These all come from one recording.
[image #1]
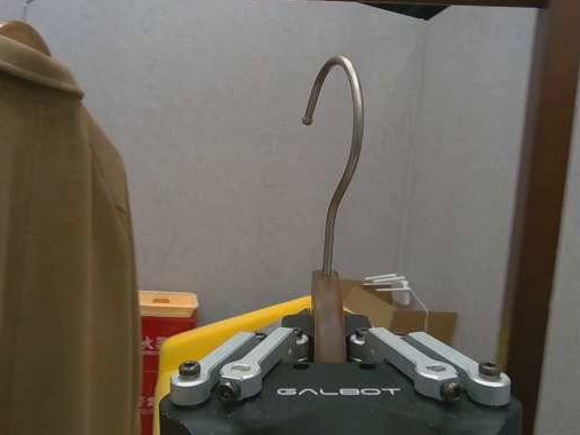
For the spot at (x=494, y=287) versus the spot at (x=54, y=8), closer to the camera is the spot at (x=494, y=287).
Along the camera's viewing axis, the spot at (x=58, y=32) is 199 centimeters out.
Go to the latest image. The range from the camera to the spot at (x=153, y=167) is 213 centimeters.
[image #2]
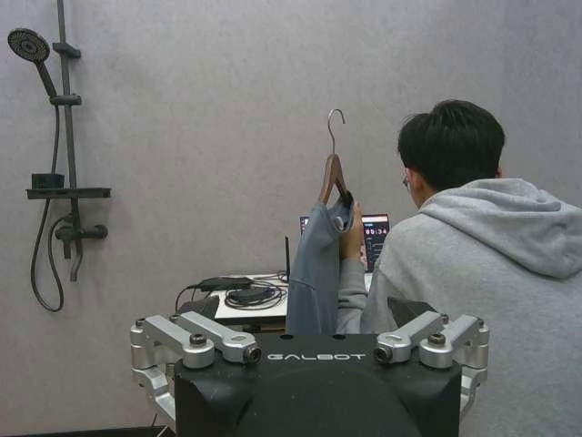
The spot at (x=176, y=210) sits 153 centimeters from the camera.
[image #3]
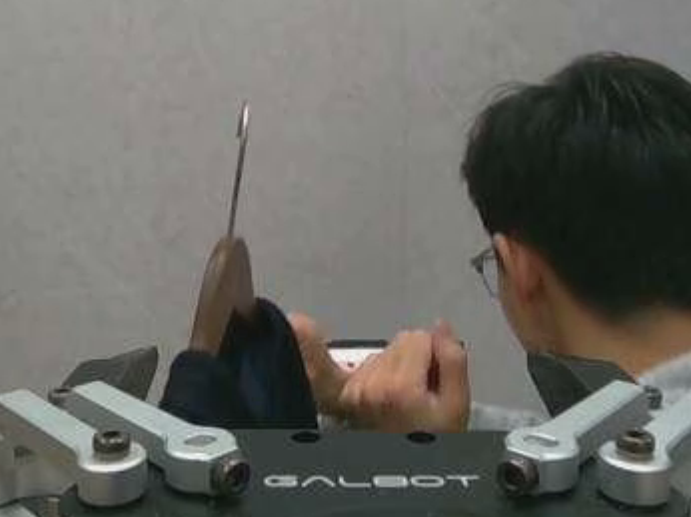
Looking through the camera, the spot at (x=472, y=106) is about 145 centimeters away.
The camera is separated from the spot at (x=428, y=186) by 147 centimeters.
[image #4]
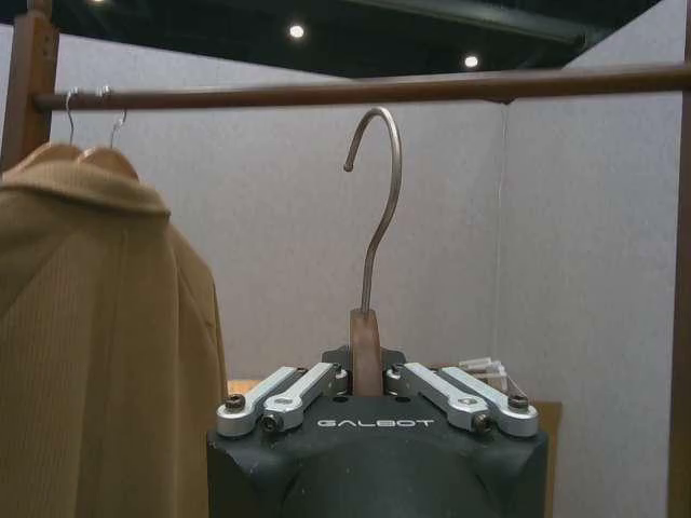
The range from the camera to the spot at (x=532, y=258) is 154 centimeters.
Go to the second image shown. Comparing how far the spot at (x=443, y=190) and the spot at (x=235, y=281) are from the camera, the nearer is the spot at (x=443, y=190).
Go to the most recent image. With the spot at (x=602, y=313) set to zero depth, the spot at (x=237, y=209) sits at 78 centimeters.
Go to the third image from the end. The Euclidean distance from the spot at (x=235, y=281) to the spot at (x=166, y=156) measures 62 centimeters.
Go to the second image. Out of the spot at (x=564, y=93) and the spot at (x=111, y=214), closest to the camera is the spot at (x=564, y=93).
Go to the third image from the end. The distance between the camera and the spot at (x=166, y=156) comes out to 150 centimeters.
